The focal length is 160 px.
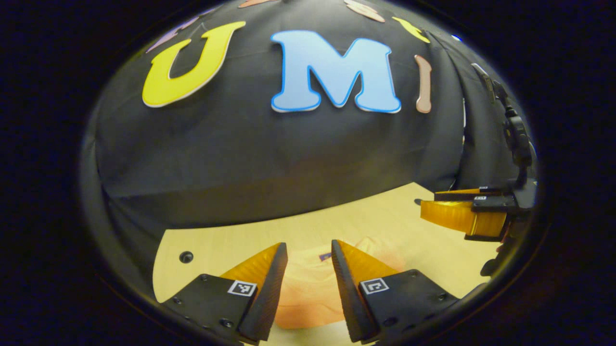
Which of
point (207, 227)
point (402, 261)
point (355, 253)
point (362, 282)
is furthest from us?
point (207, 227)

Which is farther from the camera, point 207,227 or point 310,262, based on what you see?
point 207,227

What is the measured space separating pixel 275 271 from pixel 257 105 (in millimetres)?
414

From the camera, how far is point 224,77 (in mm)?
286

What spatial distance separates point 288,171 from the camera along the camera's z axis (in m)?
0.450

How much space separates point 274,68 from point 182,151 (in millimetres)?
369

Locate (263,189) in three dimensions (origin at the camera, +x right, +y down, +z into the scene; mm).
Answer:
(-133, 44, 446)

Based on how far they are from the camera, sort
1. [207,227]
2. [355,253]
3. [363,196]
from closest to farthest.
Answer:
[355,253], [207,227], [363,196]

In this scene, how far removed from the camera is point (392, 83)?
378mm

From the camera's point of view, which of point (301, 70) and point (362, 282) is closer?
point (362, 282)

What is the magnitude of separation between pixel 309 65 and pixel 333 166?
36.0 cm

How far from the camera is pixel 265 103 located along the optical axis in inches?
14.15

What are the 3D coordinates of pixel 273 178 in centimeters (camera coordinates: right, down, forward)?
(-10.2, 0.8, 44.3)

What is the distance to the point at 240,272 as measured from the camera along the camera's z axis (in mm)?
78

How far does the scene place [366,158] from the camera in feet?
1.682

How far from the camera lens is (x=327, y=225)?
46.6 cm

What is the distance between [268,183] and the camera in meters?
0.444

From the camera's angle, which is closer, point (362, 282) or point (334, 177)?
point (362, 282)

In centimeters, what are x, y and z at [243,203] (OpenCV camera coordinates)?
(-20.2, 9.9, 44.1)

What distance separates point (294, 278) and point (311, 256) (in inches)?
3.19

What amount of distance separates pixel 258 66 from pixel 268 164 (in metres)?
0.325

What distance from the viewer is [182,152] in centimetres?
32.7

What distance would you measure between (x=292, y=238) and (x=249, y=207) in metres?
0.173
